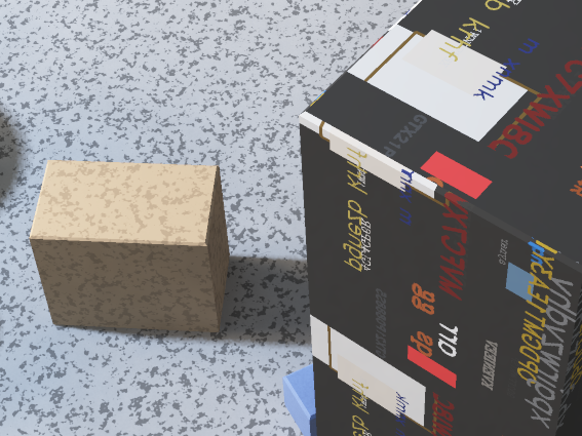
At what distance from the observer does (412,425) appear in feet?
1.011

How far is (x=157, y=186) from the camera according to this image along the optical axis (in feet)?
1.804

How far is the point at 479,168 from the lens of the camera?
0.251m

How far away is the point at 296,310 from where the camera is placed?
22.81 inches

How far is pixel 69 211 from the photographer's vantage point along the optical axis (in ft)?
1.786

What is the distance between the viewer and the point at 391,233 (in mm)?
266

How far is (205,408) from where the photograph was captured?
55.4 cm

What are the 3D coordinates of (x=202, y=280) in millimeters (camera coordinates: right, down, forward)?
(-31, 22, 549)

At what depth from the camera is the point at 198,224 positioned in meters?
0.538

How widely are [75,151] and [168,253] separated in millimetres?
113

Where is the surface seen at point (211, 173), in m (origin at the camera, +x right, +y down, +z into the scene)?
(-0.028, -0.016, 0.552)

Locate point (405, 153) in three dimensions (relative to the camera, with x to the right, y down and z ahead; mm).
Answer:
(19, -10, 254)

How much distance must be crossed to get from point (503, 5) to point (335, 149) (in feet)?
0.136

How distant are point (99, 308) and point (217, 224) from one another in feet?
0.180

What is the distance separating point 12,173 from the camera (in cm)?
62.8

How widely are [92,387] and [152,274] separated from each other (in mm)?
49
